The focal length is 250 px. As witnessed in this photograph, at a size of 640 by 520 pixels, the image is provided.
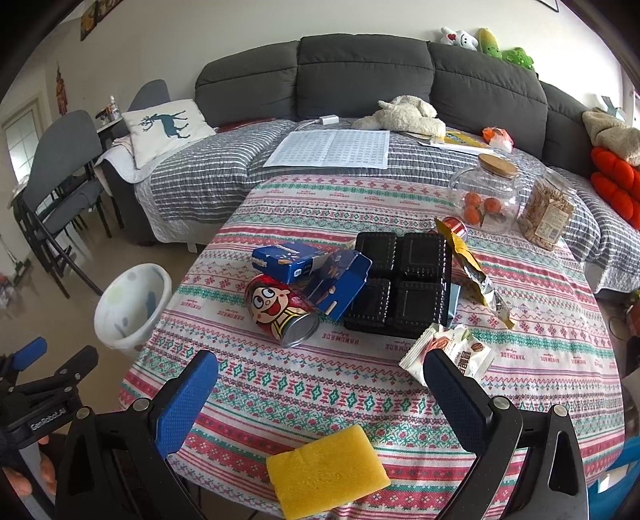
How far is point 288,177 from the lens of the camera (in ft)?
1.756

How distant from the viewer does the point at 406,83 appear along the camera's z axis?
695 millimetres

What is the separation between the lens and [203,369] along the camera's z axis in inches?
3.71

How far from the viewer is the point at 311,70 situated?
2.485ft

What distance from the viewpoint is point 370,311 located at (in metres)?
0.240

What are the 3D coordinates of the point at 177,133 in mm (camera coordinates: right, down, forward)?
(-589, -606, 746)

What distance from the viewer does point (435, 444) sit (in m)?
0.173

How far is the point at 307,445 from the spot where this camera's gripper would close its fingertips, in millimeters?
100

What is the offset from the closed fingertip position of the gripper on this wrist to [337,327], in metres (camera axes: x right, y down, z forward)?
(0.016, 0.016, 0.151)

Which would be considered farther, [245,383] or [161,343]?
[161,343]

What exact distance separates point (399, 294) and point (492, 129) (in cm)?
88.0

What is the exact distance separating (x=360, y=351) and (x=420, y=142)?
562 millimetres

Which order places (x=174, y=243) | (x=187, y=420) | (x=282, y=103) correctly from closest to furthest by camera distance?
(x=187, y=420) < (x=282, y=103) < (x=174, y=243)

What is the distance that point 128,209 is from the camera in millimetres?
799

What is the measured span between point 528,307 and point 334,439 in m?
0.313

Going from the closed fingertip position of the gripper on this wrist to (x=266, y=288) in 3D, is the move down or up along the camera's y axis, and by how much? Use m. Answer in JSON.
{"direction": "up", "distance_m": 0.029}

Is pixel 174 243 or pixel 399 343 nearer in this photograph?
pixel 399 343

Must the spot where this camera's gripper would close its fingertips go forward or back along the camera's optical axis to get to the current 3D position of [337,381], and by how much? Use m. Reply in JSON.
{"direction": "forward", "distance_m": 0.105}

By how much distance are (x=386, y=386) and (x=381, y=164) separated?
1.473 feet

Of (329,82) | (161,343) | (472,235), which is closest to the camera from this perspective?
(161,343)

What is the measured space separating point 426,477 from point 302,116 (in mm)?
1159

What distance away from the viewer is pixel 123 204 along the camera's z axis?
788mm

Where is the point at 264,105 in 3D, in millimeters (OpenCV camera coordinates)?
(-253, -773, 859)

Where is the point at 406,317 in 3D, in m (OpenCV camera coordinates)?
(0.080, 0.033, 0.223)

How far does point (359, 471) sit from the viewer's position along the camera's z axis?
0.453ft

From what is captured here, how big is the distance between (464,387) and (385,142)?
0.611 m

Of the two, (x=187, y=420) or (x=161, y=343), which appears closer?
(x=187, y=420)
